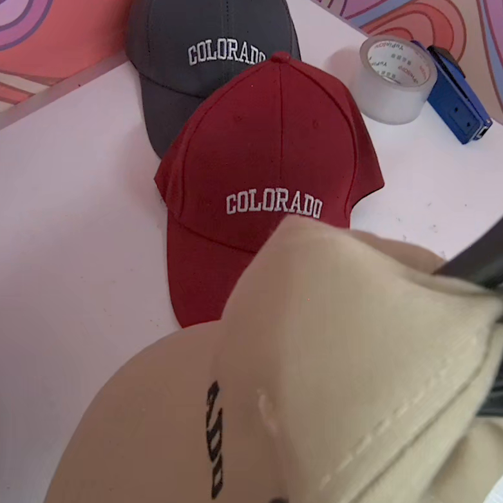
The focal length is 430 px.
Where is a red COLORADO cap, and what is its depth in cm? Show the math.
Pixel: (270, 155)
Edge pixels: (167, 239), (356, 106)
Apparent size = √((356 - 167)² + (239 - 106)²) = 231 px
Physical size ≈ 20.5 cm
Depth = focal length × physical size / apparent size = 430 × 20.5 / 231 = 38.2 cm
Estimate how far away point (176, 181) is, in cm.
38.0
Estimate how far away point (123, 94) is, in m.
0.47
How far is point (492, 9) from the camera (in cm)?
56.9
